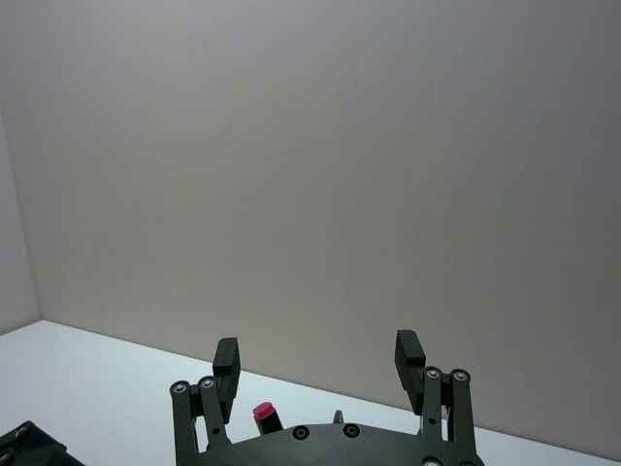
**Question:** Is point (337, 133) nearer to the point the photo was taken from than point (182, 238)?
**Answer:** Yes

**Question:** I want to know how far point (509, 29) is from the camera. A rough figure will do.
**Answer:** Around 332 mm

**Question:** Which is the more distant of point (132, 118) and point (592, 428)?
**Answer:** Point (132, 118)

